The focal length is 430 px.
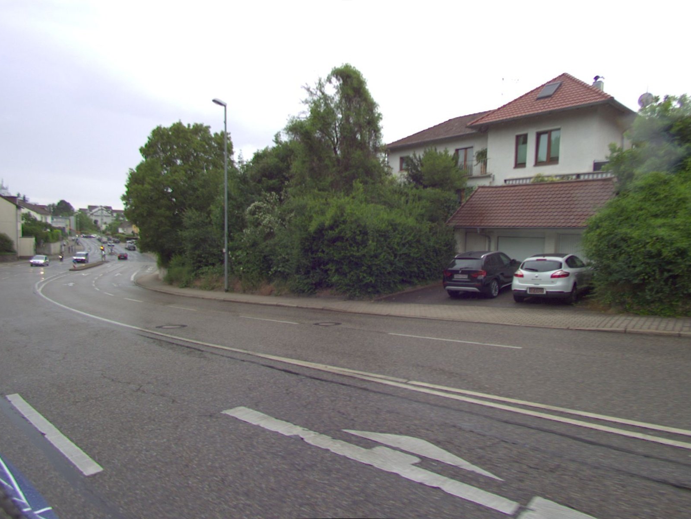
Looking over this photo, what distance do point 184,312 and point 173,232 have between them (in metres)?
21.2

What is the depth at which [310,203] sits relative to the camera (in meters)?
16.7

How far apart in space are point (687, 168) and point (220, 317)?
13.8 meters

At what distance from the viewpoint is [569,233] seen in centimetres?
1702

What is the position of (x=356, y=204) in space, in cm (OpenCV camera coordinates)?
(42, -209, 1697)

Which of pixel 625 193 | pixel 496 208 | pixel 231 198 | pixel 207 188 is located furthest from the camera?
pixel 207 188

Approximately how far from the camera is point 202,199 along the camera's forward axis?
109 ft

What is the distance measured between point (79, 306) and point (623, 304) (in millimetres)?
18538

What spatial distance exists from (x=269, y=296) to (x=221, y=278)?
7.09 meters

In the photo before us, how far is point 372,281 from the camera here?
17.3 meters

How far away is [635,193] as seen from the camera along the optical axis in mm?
11814

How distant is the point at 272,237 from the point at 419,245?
8.59 metres

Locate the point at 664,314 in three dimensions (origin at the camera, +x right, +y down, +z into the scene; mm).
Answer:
(7623, 1279, 10250)

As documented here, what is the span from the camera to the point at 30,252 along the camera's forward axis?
8016 cm

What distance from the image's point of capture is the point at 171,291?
1048 inches

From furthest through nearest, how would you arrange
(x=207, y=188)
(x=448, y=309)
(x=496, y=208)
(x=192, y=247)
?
(x=207, y=188) → (x=192, y=247) → (x=496, y=208) → (x=448, y=309)

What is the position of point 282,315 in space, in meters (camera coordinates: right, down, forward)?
(-1.94, 1.67, 13.23)

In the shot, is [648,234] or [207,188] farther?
[207,188]

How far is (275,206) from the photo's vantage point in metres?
24.0

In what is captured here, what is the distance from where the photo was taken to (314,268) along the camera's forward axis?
18921 mm

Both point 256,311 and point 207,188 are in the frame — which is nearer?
point 256,311

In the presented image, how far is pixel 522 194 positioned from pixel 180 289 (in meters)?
21.4

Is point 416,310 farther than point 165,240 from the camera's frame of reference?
No
